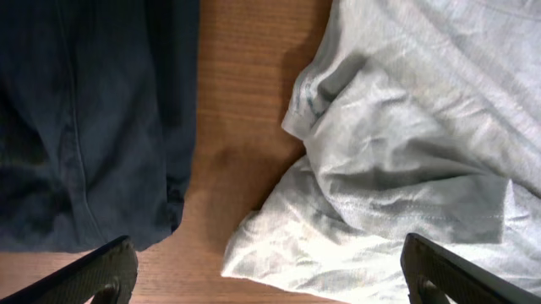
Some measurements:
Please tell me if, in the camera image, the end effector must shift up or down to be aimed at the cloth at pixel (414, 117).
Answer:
Up
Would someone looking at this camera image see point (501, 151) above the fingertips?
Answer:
Yes
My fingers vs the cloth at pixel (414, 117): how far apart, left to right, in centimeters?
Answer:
Right 9.2 centimeters
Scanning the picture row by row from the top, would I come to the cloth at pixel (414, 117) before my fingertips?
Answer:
Yes
